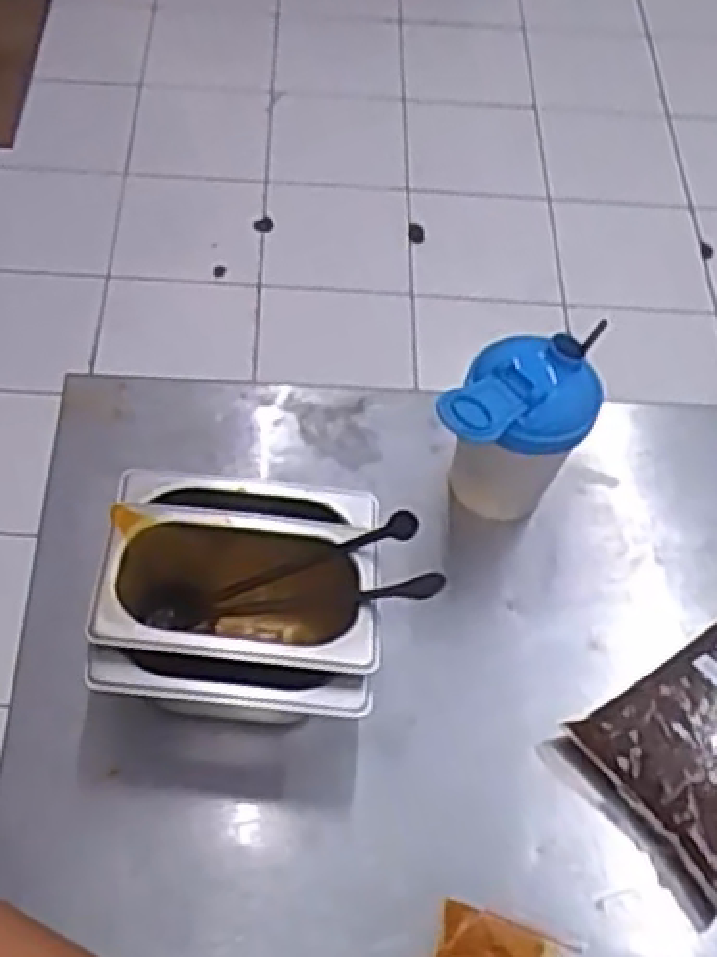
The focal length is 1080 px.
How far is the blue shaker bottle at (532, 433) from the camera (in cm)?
78.7
